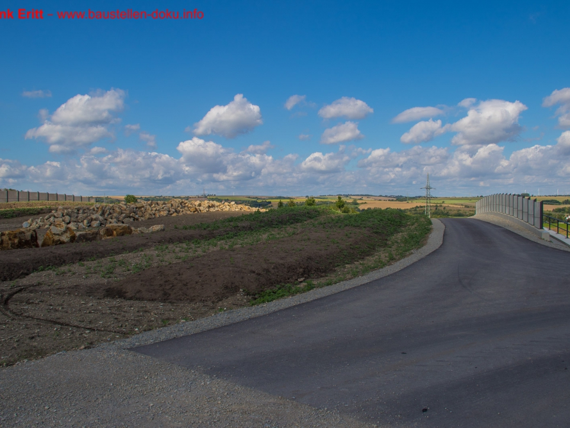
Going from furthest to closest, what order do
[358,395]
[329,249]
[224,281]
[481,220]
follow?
[481,220], [329,249], [224,281], [358,395]

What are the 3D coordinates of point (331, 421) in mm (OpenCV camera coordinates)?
(485, 2163, 4082)

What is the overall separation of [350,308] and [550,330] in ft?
11.5

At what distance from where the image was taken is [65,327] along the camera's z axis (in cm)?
725

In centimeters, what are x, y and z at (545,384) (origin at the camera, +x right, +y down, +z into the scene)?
(318, 209, 488)

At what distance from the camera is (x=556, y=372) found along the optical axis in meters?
5.21

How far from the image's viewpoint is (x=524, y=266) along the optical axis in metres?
13.0

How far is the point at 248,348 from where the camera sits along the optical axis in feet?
20.2

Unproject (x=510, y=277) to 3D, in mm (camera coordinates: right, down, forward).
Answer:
(6444, 1819, 11375)

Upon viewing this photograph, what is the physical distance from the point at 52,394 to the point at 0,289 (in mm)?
6866

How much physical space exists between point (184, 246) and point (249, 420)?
12.8 meters

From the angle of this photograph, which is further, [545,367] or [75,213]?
[75,213]

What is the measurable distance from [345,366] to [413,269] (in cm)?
773

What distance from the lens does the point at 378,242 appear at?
1838cm

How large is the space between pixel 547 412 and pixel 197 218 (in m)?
24.6

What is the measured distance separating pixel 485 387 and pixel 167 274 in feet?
26.9

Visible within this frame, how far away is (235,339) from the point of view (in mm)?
6633

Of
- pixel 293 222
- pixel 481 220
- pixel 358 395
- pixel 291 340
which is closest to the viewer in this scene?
pixel 358 395

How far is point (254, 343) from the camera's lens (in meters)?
6.39

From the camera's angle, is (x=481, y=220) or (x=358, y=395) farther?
(x=481, y=220)

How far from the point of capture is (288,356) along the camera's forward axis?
19.2 ft

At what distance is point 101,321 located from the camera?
7660mm

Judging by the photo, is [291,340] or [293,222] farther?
[293,222]
